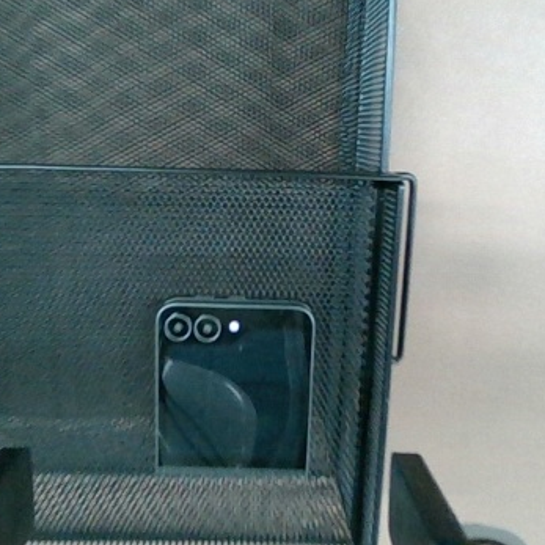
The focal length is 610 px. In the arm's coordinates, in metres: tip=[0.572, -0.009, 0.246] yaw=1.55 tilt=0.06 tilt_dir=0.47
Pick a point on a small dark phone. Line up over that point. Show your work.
Small dark phone: at (233, 360)
Spot straight below the gripper: (223, 339)
Error right in the image ≈ 0.004 m
Error up in the image ≈ -0.009 m
Image right, in the arm's axes = (cos(yaw), sin(yaw)) = (cos(1.55), sin(1.55)) = (0.021, 1.000)
Image up, in the arm's axes = (-sin(yaw), cos(yaw)) = (-1.000, 0.021)
Move = error right × image right + error up × image up = 0.004 × (0.021, 1.000) + (-0.009) × (-1.000, 0.021) = (0.009, 0.004) m
New position = tip + move = (0.572, -0.009) + (0.009, 0.004) = (0.581, -0.005) m
Distance to move = √(0.009² + 0.004²) = 0.010 m
Lined up before the move (within 0.02 m)? 0.010 < 0.02, so yes
